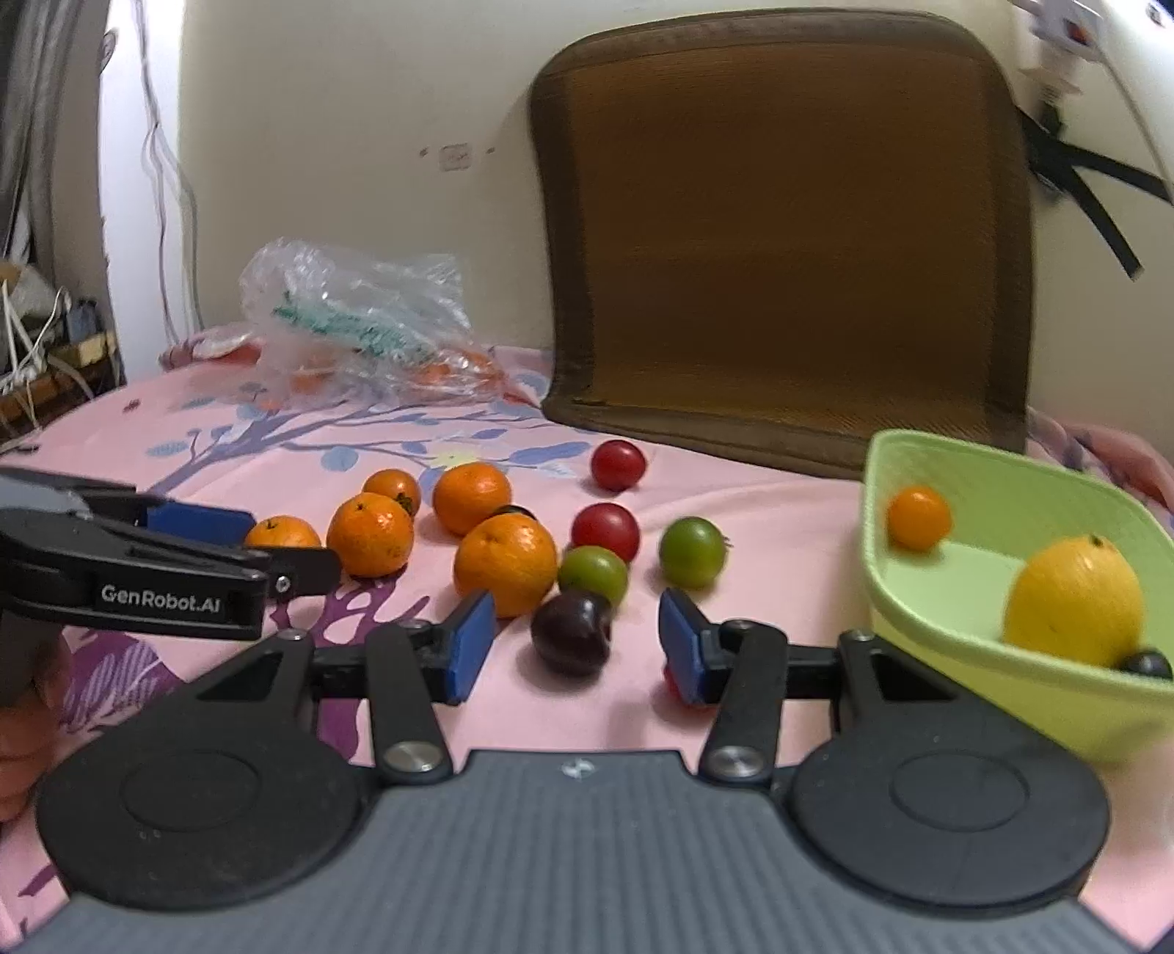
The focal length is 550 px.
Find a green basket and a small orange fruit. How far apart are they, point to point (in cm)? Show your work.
Green basket: at (939, 604), depth ≈ 19.7 cm
Small orange fruit: at (373, 534), depth ≈ 21.5 cm
Offset in the image plane ≈ 24.7 cm
Depth offset = 21.5 − 19.7 = 1.8 cm
Straight-line distance = √(offset in the image plane² + depth offset²) = √(24.7² + 1.8²) = 24.8 cm
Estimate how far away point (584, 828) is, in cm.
4.6
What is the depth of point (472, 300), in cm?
49.9
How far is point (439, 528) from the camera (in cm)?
26.6
